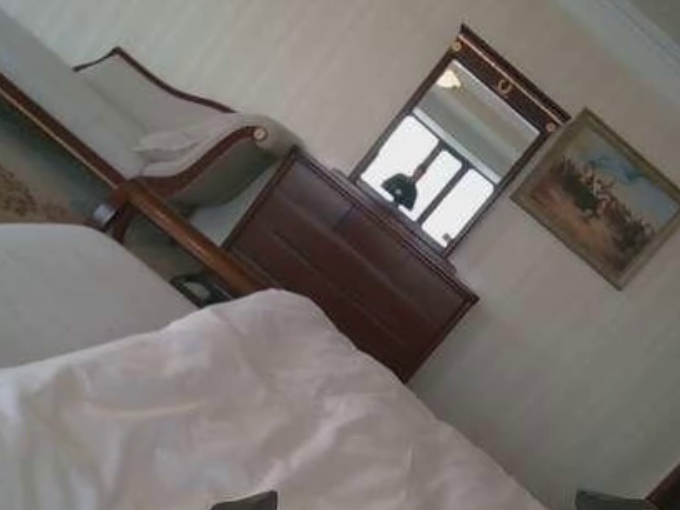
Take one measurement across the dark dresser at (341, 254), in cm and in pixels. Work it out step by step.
Actual span ≈ 113.7 cm
Endpoints: (260, 195), (447, 332)
Apparent span = √((447 - 260)² + (332 - 195)²) = 232 px
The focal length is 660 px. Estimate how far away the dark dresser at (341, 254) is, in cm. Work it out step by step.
Distance from the camera = focal length × actual span / apparent span = 660 × 113.7 / 232 = 323.5 cm
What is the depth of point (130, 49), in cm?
356.4
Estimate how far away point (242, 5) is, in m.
3.493
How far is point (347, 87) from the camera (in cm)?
354.4
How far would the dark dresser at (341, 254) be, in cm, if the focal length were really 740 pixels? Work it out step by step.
Distance from the camera = focal length × actual span / apparent span = 740 × 113.7 / 232 = 362.7 cm
